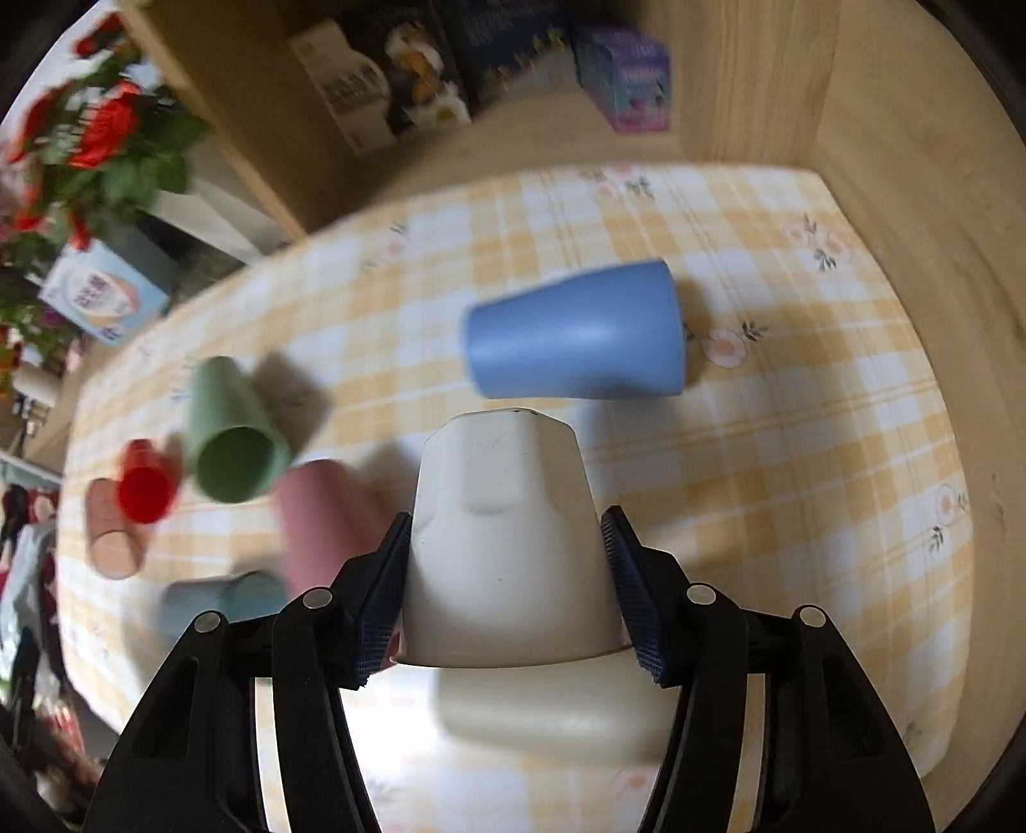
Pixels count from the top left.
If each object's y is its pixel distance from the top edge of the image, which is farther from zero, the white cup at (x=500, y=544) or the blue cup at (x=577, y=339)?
The white cup
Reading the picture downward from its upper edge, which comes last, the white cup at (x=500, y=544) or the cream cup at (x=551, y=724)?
The cream cup
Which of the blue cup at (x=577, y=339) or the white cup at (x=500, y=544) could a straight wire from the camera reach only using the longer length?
The blue cup
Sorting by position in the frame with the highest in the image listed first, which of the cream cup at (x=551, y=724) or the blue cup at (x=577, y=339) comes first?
The blue cup
